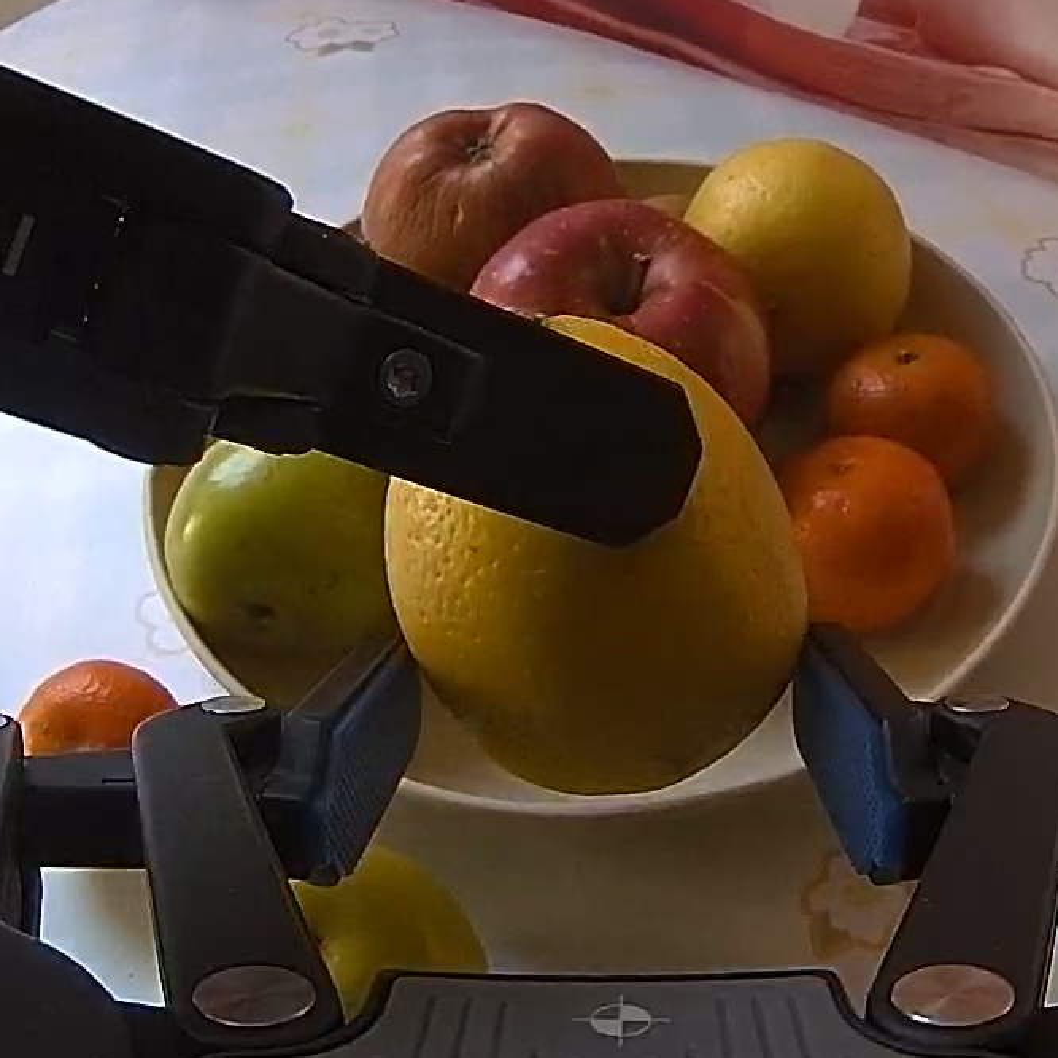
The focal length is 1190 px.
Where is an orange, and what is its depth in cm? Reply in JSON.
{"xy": [868, 504], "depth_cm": 21.3}
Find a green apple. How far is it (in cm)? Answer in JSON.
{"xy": [383, 918], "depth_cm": 15.6}
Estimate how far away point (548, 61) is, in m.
0.436
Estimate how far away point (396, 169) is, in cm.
27.1
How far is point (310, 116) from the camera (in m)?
0.412
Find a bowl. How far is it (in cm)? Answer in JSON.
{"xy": [1009, 504], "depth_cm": 23.1}
